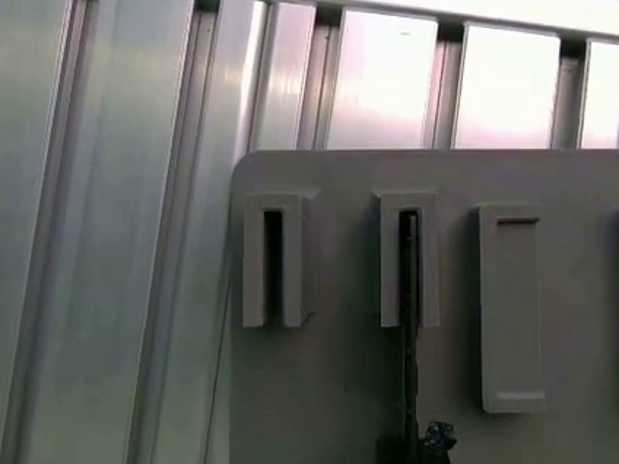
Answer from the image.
What distance is there between the grey fixture tray at pixel (x=330, y=423) and the spot at pixel (x=370, y=378)?
Approximately 1.7 centimeters

Depth estimate for the grey fixture tray at pixel (x=330, y=423), please.
Approximately 17.3 centimeters

What depth does the camera see the spot at pixel (x=64, y=101) at?
Approximately 18.4 centimeters

What depth does the camera see the spot at pixel (x=16, y=111) at?
Approximately 18.5 centimeters

Between the spot at pixel (x=323, y=8) and the spot at pixel (x=467, y=207), what's the distance?
Approximately 7.7 centimeters

Find the distance between the spot at pixel (x=405, y=404) and the camera.
Approximately 16.3 centimeters

In three-dimensional space, how far apart are the spot at pixel (x=405, y=404) and the spot at pixel (x=100, y=333)?
Approximately 9.5 centimeters

